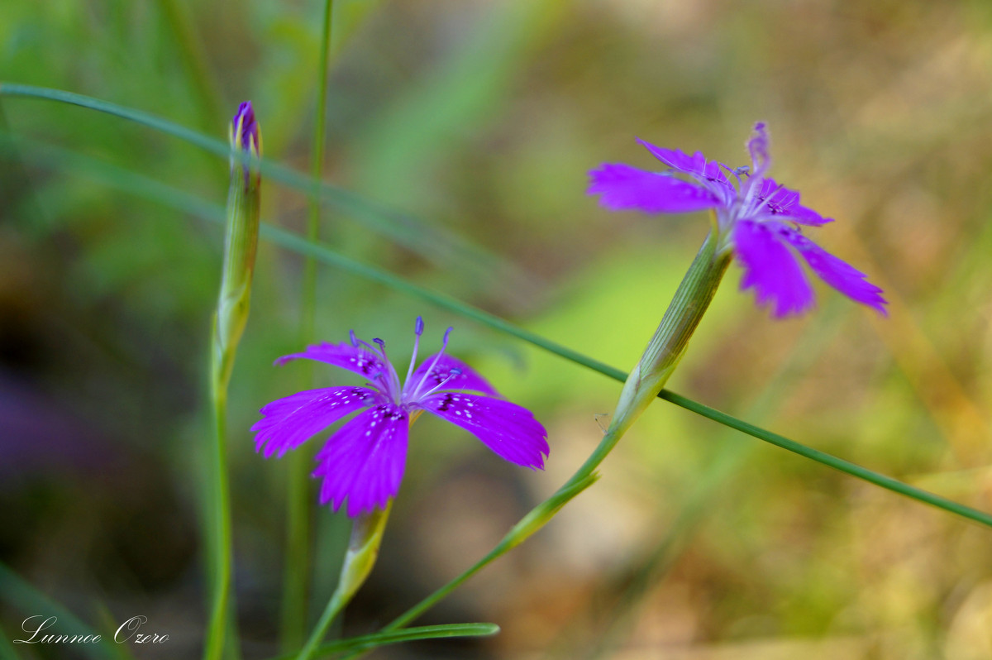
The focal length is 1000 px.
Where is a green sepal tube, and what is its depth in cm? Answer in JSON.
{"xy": [238, 242], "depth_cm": 6.5}
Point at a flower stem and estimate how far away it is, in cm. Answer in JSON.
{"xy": [626, 408], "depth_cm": 6.0}
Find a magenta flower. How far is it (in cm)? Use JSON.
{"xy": [742, 222], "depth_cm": 5.8}
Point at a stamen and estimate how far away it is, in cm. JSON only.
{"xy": [431, 365], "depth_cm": 6.6}
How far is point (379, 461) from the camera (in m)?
0.056
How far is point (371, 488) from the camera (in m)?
0.056
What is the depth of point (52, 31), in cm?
9.9
